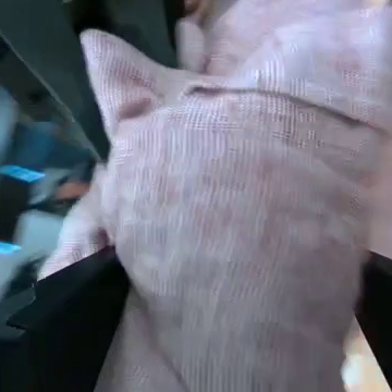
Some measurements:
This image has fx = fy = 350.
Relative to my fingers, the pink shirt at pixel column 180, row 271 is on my left.
